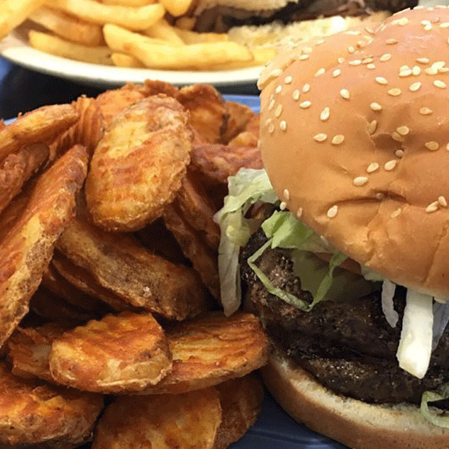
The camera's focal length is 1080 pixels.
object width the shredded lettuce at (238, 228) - 14 mm
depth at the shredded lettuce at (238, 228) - 384 mm
